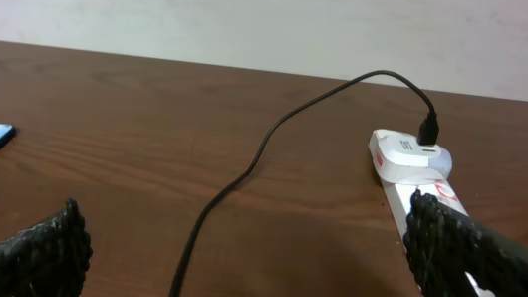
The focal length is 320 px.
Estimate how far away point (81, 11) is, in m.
0.615
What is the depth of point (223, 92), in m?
0.528
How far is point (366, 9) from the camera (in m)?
0.544
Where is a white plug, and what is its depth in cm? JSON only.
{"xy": [409, 163], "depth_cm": 31.1}
